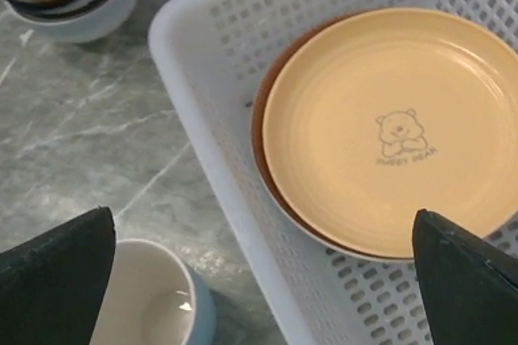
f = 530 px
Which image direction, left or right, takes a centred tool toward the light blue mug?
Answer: Left.
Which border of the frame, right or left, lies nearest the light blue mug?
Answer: Left.
